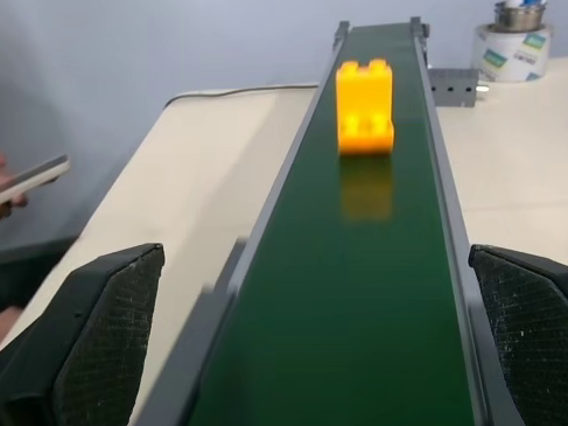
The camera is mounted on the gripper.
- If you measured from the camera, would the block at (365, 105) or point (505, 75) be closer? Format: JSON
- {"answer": "block at (365, 105)"}
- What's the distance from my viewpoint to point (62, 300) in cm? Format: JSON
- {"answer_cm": 7.0}
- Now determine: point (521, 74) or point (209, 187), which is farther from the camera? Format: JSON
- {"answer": "point (521, 74)"}
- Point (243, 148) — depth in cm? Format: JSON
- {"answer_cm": 51.2}
